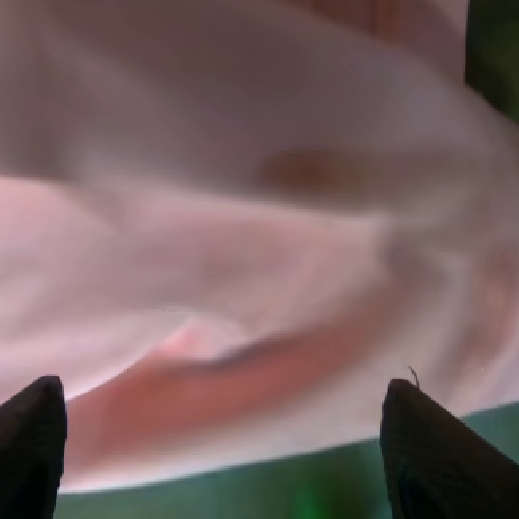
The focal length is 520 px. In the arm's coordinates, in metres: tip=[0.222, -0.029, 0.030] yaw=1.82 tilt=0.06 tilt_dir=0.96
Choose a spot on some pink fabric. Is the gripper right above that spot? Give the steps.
Pink fabric: pixel (89, 175)
Going straight down, the gripper lands at: (218, 289)
Gap right in the image ≈ -0.029 m
Gap up in the image ≈ 0.032 m
Image right, in the arm's axes = (cos(yaw), sin(yaw)) = (cos(1.82), sin(1.82)) = (-0.247, 0.969)
Image up, in the arm's axes = (-sin(yaw), cos(yaw)) = (-0.969, -0.247)
Move = gap right × image right + gap up × image up = -0.029 × (-0.247, 0.969) + 0.032 × (-0.969, -0.247) = (-0.024, -0.036) m
Goal = tip + move = (0.222, -0.029) + (-0.024, -0.036) = (0.198, -0.065) m
Distance to move = √((-0.024)² + (-0.036)²) = 0.043 m
Lined up (within 0.02 m)? 0.043 ≥ 0.02, so no
